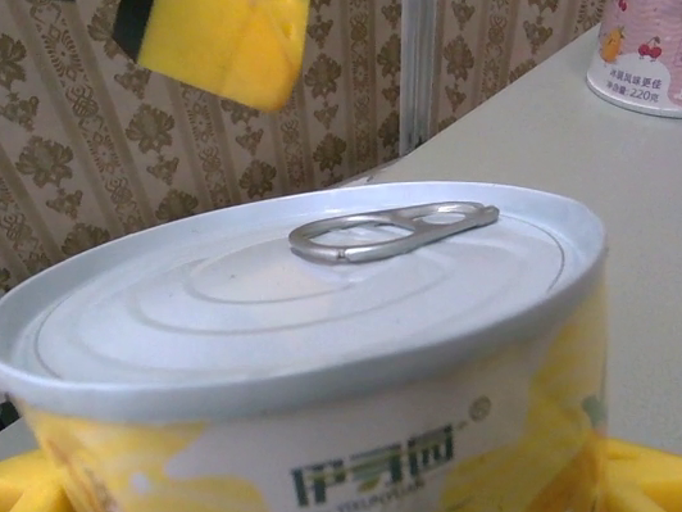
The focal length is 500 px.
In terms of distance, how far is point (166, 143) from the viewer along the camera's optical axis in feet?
2.365

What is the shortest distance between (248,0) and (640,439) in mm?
145

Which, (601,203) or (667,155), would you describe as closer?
(601,203)

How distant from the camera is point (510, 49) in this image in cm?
72.2

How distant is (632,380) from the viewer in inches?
5.10

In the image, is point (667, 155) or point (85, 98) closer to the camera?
point (667, 155)

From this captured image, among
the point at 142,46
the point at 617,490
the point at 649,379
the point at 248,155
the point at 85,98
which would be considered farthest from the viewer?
the point at 248,155

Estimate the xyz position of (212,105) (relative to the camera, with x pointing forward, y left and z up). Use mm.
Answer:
(729, 188, 218)

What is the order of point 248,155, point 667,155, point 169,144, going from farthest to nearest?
point 248,155 > point 169,144 > point 667,155

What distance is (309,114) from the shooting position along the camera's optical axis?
83.1 centimetres

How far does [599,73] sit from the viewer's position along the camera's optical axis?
252mm

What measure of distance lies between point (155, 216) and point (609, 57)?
677 millimetres

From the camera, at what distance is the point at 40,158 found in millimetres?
636

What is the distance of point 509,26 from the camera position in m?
0.708

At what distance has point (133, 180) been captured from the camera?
72.2cm

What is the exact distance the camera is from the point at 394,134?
3.153 feet

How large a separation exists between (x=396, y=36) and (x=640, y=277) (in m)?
0.782

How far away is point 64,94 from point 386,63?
0.504 m

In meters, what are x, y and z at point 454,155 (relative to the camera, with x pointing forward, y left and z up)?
(0.220, -0.050, 0.044)

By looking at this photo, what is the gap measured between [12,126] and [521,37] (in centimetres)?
67.4

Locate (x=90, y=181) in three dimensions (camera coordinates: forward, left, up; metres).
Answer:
(0.688, 0.347, 0.103)

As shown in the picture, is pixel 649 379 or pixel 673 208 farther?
pixel 673 208

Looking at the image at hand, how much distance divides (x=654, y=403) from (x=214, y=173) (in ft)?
2.435
